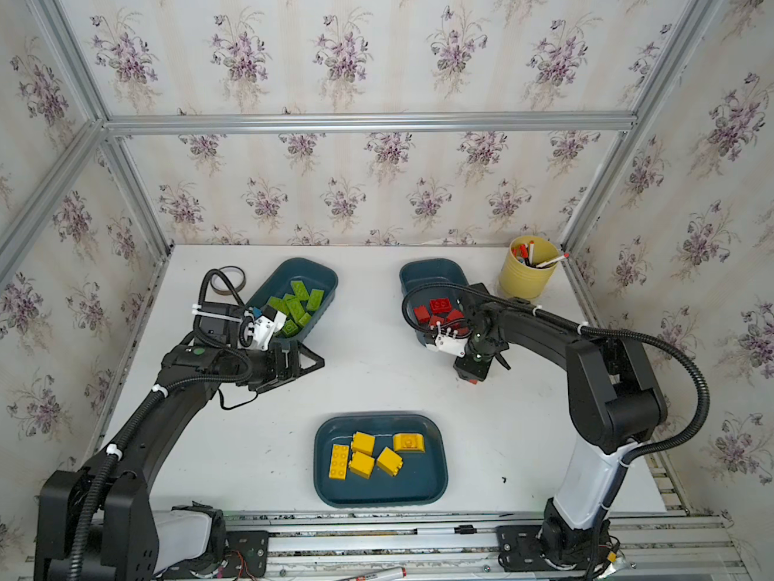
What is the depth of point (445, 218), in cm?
122.4
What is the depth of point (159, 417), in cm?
49.5
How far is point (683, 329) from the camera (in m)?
0.89
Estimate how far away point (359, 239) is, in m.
1.26
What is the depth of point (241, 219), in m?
1.20
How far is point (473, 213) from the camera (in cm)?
122.2
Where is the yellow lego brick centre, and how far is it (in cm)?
(363, 441), 85.1 cm
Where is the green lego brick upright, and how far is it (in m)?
(313, 301), 1.095 m
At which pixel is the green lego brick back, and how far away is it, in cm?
(298, 287), 112.2 cm
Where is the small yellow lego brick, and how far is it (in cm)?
(362, 464), 82.2 cm
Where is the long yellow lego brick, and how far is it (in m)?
(339, 455), 0.847 m
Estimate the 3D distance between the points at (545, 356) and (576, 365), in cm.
10.0
